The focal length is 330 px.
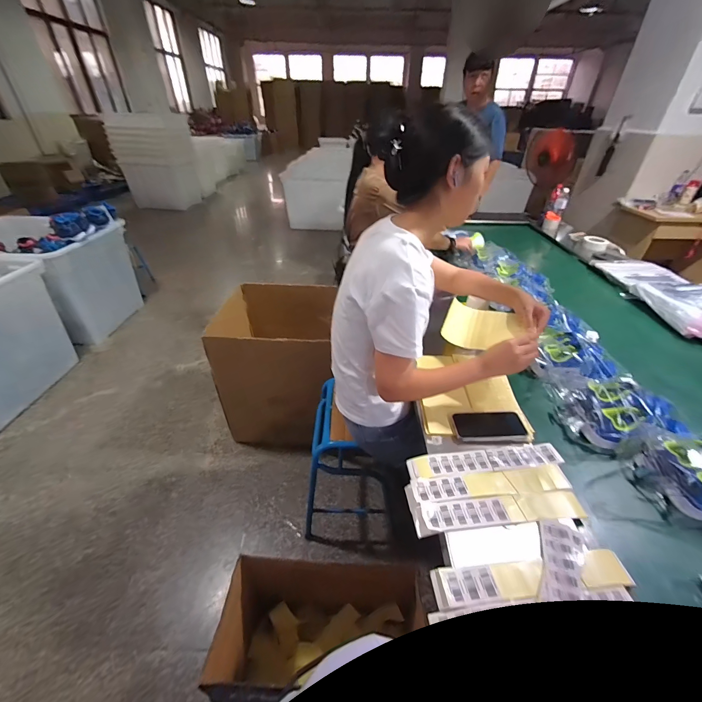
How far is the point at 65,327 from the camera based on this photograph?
183.2 centimetres

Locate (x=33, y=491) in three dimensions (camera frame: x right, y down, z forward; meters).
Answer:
(-1.300, 0.575, 1.339)

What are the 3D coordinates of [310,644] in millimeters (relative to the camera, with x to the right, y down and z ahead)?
(-112, 811, 903)

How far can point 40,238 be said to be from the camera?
72.43 inches

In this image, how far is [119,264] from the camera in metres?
2.154

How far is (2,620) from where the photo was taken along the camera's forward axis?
3.236 ft

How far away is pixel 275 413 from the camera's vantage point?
4.733ft

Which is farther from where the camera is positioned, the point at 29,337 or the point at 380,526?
the point at 29,337

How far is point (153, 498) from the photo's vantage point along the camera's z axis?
1.300 metres

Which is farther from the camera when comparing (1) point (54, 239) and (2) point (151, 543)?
(1) point (54, 239)

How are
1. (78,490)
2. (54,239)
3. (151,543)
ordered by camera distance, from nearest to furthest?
(151,543)
(78,490)
(54,239)

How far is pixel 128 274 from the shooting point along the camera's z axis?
2.245 meters

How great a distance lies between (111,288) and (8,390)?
815 mm

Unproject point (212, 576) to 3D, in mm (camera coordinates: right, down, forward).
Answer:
(-465, 757, 1096)

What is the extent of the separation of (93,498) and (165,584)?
489mm

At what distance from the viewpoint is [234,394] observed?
4.459 ft

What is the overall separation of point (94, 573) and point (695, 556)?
1.610 meters

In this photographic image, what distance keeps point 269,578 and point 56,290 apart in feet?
6.168

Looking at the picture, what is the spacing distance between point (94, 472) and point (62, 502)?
134 millimetres

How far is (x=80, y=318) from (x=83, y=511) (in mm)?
1206

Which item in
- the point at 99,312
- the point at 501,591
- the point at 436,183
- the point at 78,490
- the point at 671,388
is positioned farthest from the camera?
the point at 99,312

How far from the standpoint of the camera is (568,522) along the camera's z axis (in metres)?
0.594
